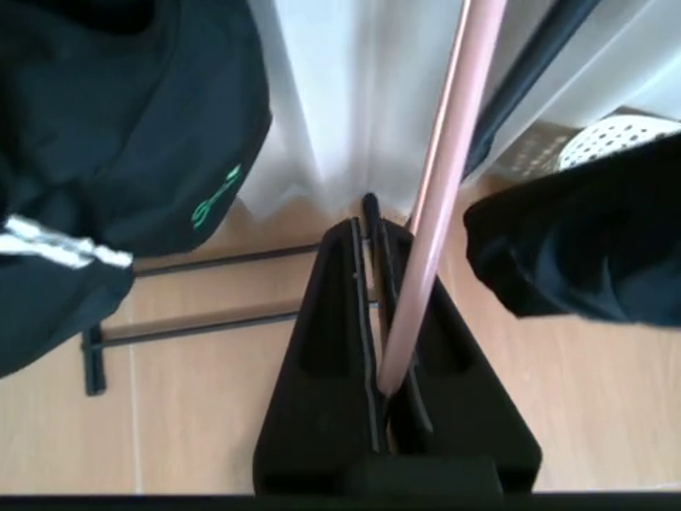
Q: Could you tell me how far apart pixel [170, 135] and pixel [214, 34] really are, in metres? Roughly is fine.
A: about 0.10 metres
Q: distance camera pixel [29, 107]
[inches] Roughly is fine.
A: about 12 inches
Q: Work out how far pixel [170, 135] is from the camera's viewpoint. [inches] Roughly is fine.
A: about 17 inches
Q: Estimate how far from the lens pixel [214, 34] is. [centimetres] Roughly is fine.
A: about 41 centimetres
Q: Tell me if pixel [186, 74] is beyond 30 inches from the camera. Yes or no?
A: no
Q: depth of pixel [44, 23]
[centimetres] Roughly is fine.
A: about 29 centimetres
